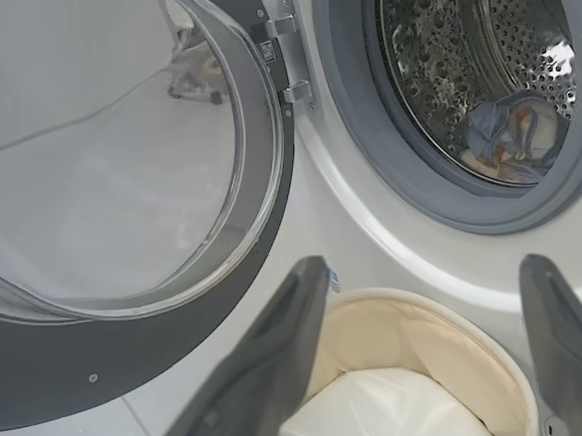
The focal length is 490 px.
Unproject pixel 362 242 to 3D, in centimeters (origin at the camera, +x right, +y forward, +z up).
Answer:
(8.9, 62.3, -3.1)

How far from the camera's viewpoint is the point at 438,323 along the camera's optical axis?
0.535m

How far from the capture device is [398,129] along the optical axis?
0.559 metres

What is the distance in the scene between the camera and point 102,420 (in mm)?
813

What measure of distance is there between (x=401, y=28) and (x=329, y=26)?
0.102 metres

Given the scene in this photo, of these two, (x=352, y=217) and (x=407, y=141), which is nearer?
(x=407, y=141)

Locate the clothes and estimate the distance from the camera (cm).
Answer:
[511, 135], 53.3 cm

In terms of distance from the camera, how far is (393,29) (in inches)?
21.34

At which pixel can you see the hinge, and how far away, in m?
(288, 56), 0.558 m

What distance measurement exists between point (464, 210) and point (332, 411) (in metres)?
0.285

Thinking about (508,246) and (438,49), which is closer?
(508,246)

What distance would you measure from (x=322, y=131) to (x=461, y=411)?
368 mm

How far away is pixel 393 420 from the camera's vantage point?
1.847 feet

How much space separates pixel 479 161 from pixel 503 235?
0.150 meters

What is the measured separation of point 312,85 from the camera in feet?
1.888

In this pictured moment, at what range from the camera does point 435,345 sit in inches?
21.85

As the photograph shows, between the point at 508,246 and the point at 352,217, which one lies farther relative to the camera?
the point at 352,217

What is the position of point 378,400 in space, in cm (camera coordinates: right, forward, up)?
(10.2, 58.4, -21.7)

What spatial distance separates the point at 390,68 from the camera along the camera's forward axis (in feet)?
1.806

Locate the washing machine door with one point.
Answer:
(39, 384)
